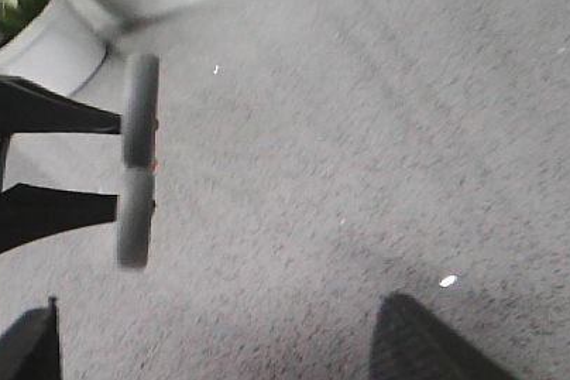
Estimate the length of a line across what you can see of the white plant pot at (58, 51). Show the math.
Real size ≈ 13.4 cm
Edges: (25, 28), (81, 86)
Size in pixels = √((81 - 25)² + (86 - 28)²) = 81 px
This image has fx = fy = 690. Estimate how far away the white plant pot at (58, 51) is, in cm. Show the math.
Depth = focal length × real size / size in pixels = 690 × 13.4 / 81 = 114.1 cm
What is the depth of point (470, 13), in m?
0.576
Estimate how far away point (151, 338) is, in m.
0.555
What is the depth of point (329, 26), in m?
0.726
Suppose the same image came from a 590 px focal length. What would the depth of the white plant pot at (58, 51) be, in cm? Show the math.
Depth = focal length × real size / size in pixels = 590 × 13.4 / 81 = 97.6 cm
